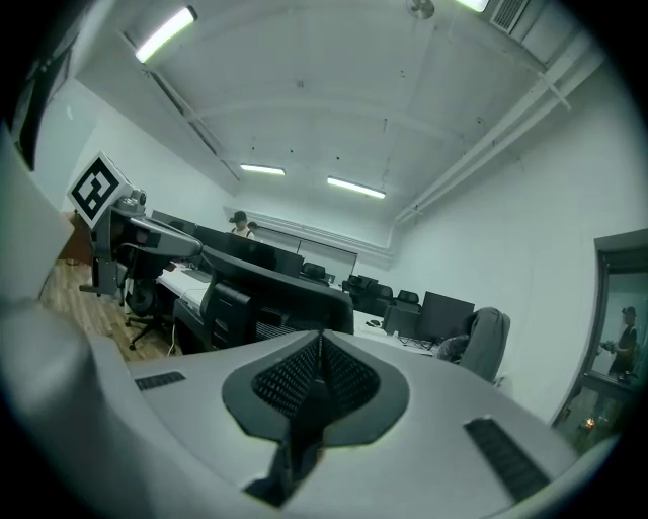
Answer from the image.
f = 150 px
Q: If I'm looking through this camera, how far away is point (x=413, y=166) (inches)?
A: 93.5 inches
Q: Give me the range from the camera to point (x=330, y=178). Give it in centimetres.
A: 278.7 centimetres
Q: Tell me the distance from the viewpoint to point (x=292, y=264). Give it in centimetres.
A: 124.6 centimetres
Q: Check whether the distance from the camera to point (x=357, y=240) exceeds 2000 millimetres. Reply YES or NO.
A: YES
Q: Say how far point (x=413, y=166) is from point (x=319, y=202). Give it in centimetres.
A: 261.8 centimetres
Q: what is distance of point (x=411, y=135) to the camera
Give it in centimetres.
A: 177.1 centimetres
